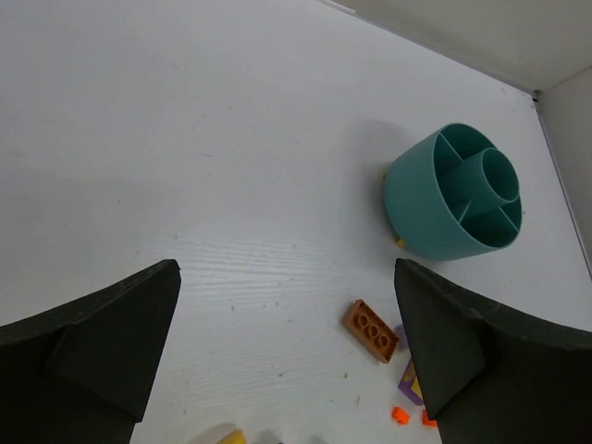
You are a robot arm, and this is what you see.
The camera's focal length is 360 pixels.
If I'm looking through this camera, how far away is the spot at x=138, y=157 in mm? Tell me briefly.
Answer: The camera depth at the spot at x=138, y=157 is 318 millimeters.
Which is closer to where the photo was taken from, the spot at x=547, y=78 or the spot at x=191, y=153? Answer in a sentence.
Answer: Looking at the spot at x=547, y=78 and the spot at x=191, y=153, the camera sits closer to the spot at x=191, y=153.
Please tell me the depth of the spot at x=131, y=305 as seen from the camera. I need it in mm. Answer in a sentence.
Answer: From the look of it, the spot at x=131, y=305 is 110 millimeters from the camera.
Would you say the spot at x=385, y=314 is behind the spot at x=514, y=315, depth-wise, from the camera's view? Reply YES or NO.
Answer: YES
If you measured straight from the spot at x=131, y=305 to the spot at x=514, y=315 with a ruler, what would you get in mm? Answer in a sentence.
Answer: In the real scene, the spot at x=131, y=305 and the spot at x=514, y=315 are separated by 105 millimeters, point to point.
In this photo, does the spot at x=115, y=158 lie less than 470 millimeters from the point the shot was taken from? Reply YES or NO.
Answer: YES
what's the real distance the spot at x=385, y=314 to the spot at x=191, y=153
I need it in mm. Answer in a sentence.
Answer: Between the spot at x=385, y=314 and the spot at x=191, y=153, the distance is 265 millimeters.
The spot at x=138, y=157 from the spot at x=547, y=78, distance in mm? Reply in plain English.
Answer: Straight-line distance, the spot at x=138, y=157 to the spot at x=547, y=78: 857 millimeters.
